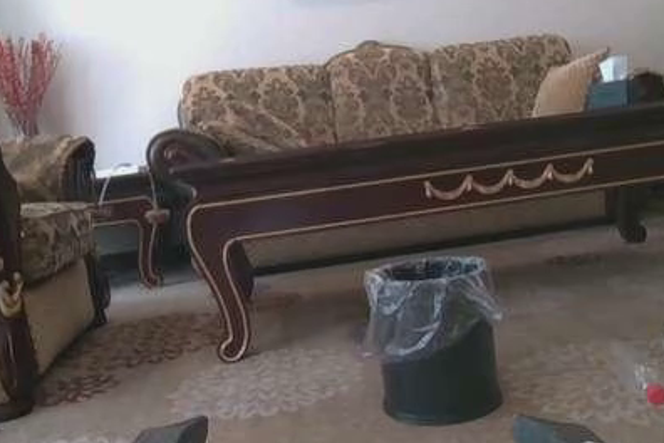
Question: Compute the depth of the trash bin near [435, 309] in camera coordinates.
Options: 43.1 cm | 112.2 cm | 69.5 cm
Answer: 112.2 cm

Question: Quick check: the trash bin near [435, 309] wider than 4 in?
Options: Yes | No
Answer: Yes

